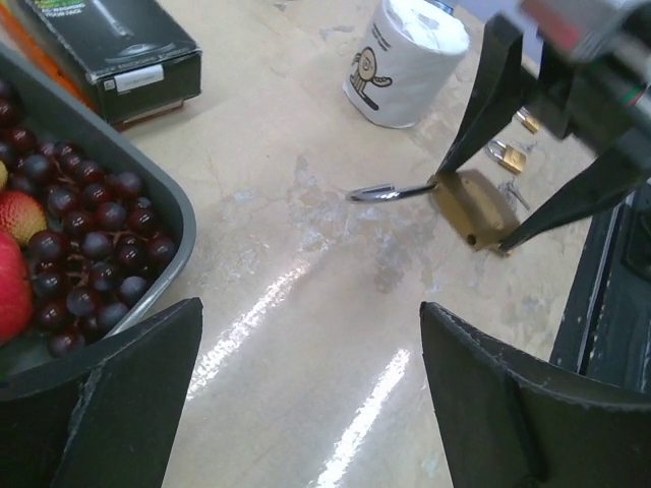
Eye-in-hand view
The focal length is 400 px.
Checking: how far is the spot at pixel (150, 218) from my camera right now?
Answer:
28.6 centimeters
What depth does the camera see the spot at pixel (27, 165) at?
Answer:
28.9 centimeters
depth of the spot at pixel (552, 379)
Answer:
7.9 centimeters
